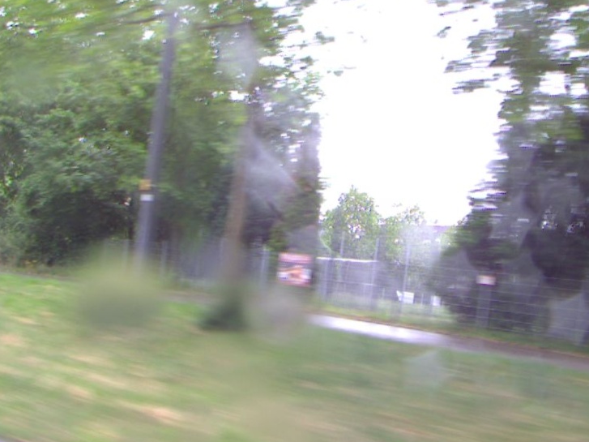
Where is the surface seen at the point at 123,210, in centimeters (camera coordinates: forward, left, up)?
(3044, 620, 32)

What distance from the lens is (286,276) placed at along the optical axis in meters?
22.5

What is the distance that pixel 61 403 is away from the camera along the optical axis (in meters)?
7.56

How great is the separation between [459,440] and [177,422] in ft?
8.25

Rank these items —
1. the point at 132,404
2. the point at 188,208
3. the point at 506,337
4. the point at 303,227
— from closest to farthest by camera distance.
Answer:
1. the point at 132,404
2. the point at 506,337
3. the point at 303,227
4. the point at 188,208

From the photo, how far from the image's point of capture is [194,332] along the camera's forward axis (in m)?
12.0

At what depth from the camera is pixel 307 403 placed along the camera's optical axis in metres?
7.90

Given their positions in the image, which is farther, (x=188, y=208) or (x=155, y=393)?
(x=188, y=208)

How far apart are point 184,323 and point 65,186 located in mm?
19691

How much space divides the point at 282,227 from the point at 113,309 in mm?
10070

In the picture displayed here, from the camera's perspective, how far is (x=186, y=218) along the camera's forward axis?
25848mm

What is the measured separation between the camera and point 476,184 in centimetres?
1959

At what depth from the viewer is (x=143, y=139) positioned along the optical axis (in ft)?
92.4

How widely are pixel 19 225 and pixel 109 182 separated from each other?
6864 mm

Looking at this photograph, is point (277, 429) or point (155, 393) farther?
point (155, 393)

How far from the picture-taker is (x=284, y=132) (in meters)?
26.1

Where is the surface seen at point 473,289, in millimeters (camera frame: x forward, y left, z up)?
(18472, -4220, -1550)

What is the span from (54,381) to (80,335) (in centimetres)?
324

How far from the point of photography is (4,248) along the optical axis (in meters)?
33.2

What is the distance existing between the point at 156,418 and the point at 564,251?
12.2m

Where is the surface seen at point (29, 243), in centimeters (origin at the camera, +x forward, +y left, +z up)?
(3289, 1038, -93)

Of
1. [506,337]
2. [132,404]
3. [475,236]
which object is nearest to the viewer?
[132,404]

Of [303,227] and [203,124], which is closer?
[303,227]
